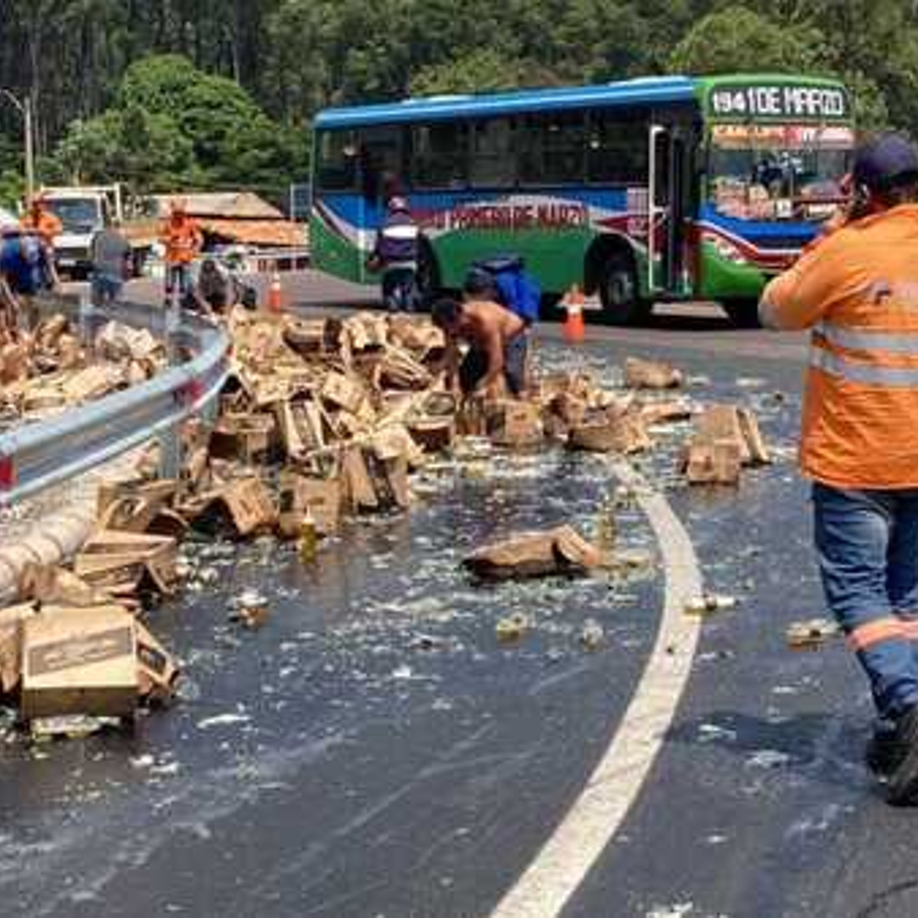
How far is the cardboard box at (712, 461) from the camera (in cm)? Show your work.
Endpoints: (683, 463), (742, 463)
Physical size: about 37.1 cm
Apparent size = 742 - 683 = 59 px
Focal length: about 2000 px
Depth = focal length * physical size / apparent size = 2000 * 37.1 / 59 = 1257.6 cm
